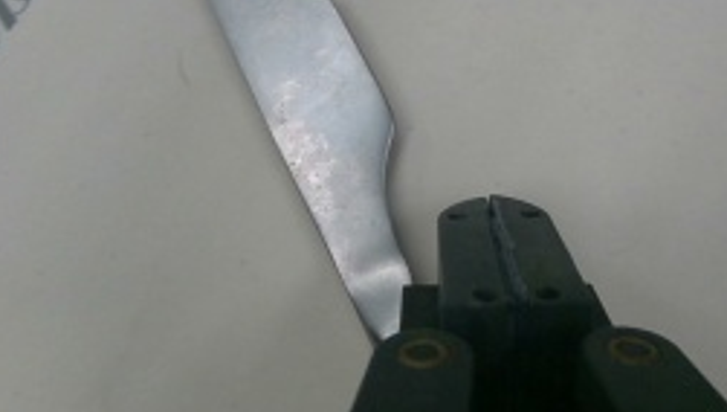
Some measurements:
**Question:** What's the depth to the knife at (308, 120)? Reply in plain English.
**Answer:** Depth: 11.8 cm.

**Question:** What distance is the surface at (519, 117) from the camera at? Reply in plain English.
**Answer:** Looks like 11.4 cm.

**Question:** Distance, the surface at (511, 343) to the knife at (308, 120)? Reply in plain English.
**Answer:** Somewhere around 6.1 cm.

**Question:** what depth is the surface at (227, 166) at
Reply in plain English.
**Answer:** 11.9 cm from the camera.

